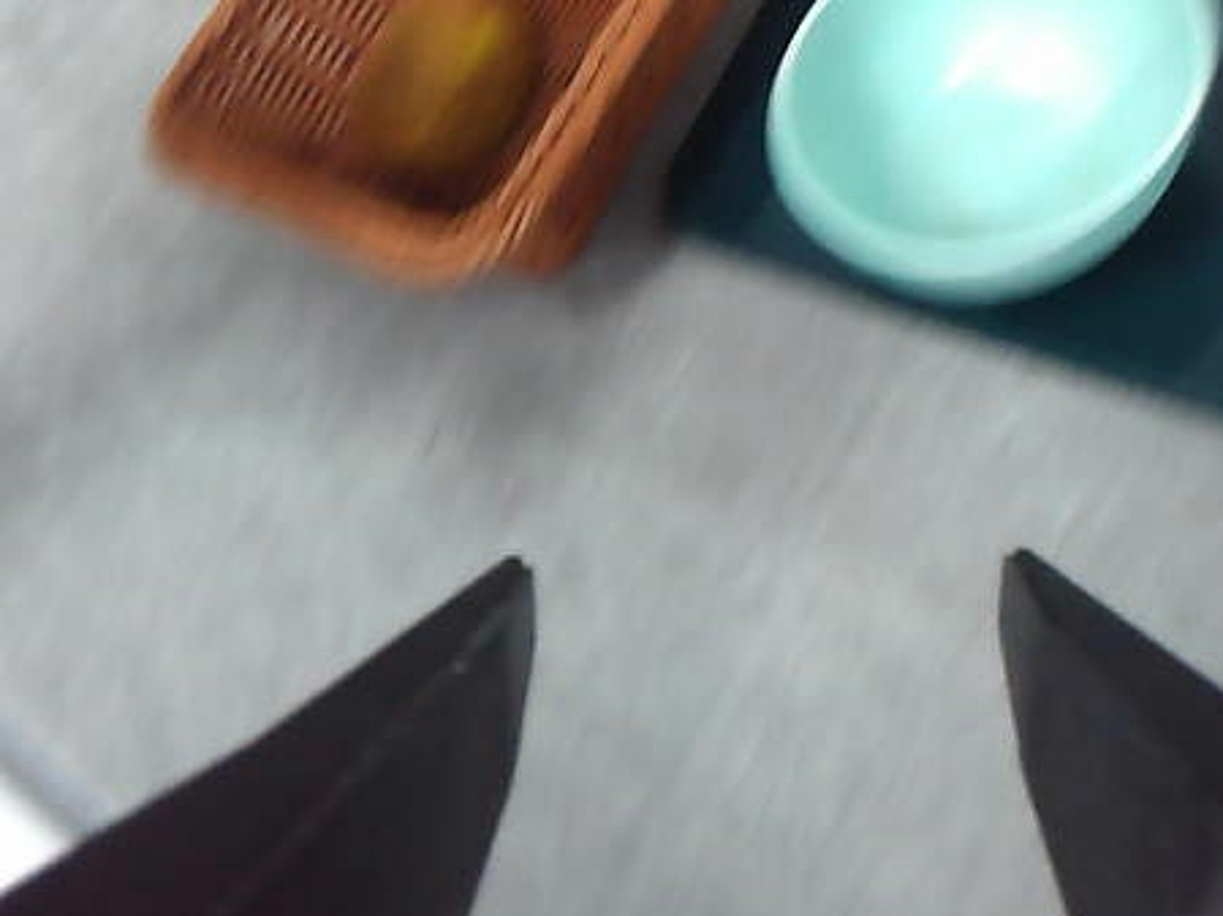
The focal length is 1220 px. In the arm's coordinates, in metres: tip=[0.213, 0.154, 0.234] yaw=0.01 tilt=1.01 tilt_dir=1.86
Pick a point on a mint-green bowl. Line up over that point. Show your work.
Mint-green bowl: at (996, 91)
Going straight down, the gripper lands at: (1127, 886)
Error right in the picture ≈ -0.001 m
Error up in the picture ≈ 0.227 m
Picture right, in the arm's axes = (cos(yaw), sin(yaw)) = (cos(0.01), sin(0.01)) = (1.000, 0.010)
Picture up, in the arm's axes = (-sin(yaw), cos(yaw)) = (-0.010, 1.000)
Move = error right * picture right + error up * picture up = -0.001 * (1.000, 0.010) + 0.227 * (-0.010, 1.000) = (-0.003, 0.227) m
Goal = tip + move = (0.213, 0.154) + (-0.003, 0.227) = (0.210, 0.381) m
Length of the move = sqrt((-0.003)^2 + 0.227^2) = 0.227 m
Lined up already (within 0.02 m)? 0.227 >= 0.02, so no
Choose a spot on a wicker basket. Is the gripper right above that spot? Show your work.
Wicker basket: at (661, 61)
Going straight down, the gripper lands at: (1127, 886)
Error right in the picture ≈ -0.110 m
Error up in the picture ≈ 0.262 m
Picture right, in the arm's axes = (cos(yaw), sin(yaw)) = (cos(0.01), sin(0.01)) = (1.000, 0.010)
Picture up, in the arm's axes = (-sin(yaw), cos(yaw)) = (-0.010, 1.000)
Move = error right * picture right + error up * picture up = -0.110 * (1.000, 0.010) + 0.262 * (-0.010, 1.000) = (-0.113, 0.261) m
Goal = tip + move = (0.213, 0.154) + (-0.113, 0.261) = (0.100, 0.415) m
Length of the move = sqrt((-0.113)^2 + 0.261^2) = 0.284 m
Lined up (within 0.02 m)? 0.284 >= 0.02, so no
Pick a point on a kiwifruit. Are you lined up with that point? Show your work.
Kiwifruit: at (447, 72)
Going straight down, the gripper lands at: (1127, 886)
Error right in the picture ≈ -0.181 m
Error up in the picture ≈ 0.260 m
Picture right, in the arm's axes = (cos(yaw), sin(yaw)) = (cos(0.01), sin(0.01)) = (1.000, 0.010)
Picture up, in the arm's axes = (-sin(yaw), cos(yaw)) = (-0.010, 1.000)
Move = error right * picture right + error up * picture up = -0.181 * (1.000, 0.010) + 0.260 * (-0.010, 1.000) = (-0.184, 0.258) m
Goal = tip + move = (0.213, 0.154) + (-0.184, 0.258) = (0.029, 0.412) m
Length of the move = sqrt((-0.184)^2 + 0.258^2) = 0.317 m
Lined up (within 0.02 m)? 0.317 >= 0.02, so no
